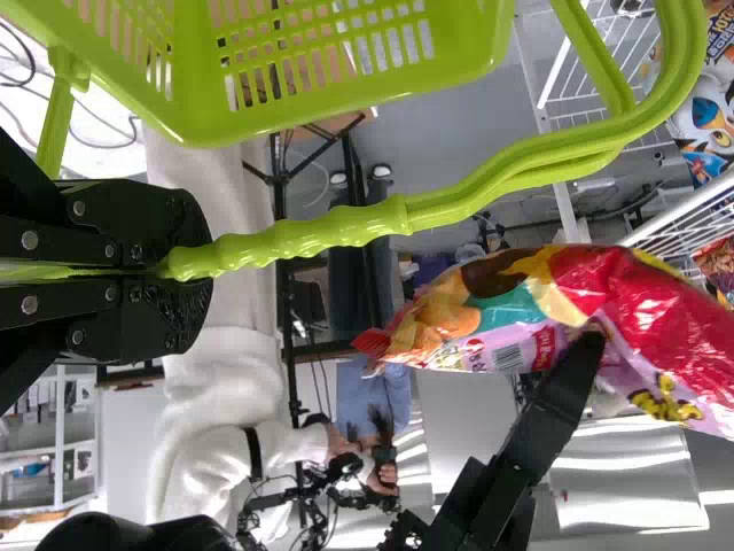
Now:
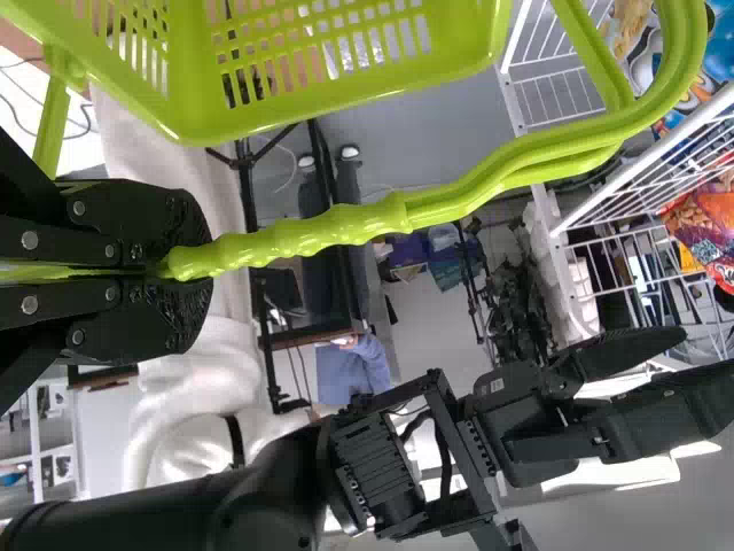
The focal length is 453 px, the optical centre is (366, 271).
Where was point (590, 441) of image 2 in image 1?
moved
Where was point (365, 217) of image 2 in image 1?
moved
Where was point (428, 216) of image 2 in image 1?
moved
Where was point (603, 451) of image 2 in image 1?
moved
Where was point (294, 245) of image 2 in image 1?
moved
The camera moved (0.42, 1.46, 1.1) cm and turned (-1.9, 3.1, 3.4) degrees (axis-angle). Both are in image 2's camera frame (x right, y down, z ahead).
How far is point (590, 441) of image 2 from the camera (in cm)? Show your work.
Match in image 1: it moved, so can't triangulate
Estimated depth: about 24.1 cm
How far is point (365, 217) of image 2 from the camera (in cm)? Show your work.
Match in image 1: it moved, so can't triangulate
Estimated depth: about 14.9 cm
